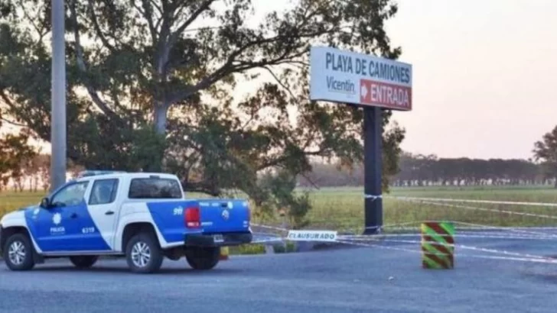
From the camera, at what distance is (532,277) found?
19.1 meters

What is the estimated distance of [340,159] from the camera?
40.8 metres

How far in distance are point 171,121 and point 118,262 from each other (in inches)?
622

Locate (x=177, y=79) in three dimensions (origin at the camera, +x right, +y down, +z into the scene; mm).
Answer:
(-3510, -2689, 40000)

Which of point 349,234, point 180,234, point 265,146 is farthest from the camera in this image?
point 265,146

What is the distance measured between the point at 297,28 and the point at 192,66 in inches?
156

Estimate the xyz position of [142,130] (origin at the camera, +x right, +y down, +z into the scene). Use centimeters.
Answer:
(-427, -81, 3634)

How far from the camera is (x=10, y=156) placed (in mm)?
39000

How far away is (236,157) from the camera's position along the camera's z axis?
126ft

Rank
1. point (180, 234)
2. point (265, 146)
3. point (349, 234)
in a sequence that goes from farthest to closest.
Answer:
point (265, 146), point (349, 234), point (180, 234)

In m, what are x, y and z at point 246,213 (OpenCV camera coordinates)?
(-0.58, 1.04, 21.16)

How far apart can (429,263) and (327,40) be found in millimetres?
19427

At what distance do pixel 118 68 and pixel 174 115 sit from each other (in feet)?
15.9

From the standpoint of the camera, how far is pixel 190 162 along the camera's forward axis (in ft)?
126

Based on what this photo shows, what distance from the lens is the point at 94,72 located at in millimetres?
36000

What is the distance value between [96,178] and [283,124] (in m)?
20.1

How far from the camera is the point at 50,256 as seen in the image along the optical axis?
72.3ft

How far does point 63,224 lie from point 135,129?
50.7 feet

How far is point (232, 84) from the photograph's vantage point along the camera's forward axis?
4175 centimetres

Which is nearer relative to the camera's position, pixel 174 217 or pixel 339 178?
pixel 174 217

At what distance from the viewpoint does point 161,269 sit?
848 inches

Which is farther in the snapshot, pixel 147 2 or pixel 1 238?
pixel 147 2

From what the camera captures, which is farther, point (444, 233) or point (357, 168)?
point (357, 168)
